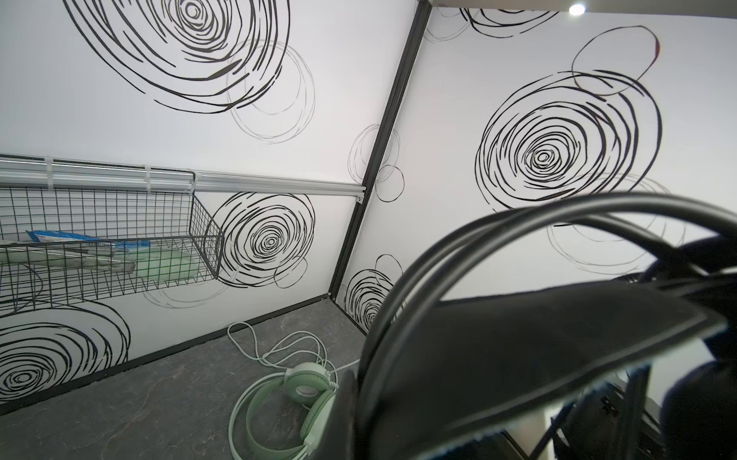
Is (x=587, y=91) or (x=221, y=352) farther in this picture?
(x=221, y=352)

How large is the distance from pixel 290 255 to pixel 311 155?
12.02 inches

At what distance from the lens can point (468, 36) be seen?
2.194 ft

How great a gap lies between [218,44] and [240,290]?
560 mm

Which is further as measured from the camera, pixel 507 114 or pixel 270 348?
pixel 270 348

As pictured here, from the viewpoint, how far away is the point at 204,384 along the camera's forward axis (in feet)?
1.930

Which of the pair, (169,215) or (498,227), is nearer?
(498,227)

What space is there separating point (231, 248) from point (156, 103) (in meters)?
0.338

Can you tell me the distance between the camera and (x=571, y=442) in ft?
0.704

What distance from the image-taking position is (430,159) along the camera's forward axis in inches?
29.83

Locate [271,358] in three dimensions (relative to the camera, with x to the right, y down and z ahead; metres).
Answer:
(-0.257, 0.315, 0.698)

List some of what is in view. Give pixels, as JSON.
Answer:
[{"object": "lamp", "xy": [576, 9]}]

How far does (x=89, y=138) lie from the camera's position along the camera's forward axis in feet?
1.307

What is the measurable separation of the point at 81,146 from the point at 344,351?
72.3 centimetres

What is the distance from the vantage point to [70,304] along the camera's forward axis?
19.23 inches

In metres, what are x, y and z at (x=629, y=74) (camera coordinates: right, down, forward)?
(0.500, -0.284, 0.486)

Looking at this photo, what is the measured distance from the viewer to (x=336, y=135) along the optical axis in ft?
2.386

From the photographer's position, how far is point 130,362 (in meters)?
0.594
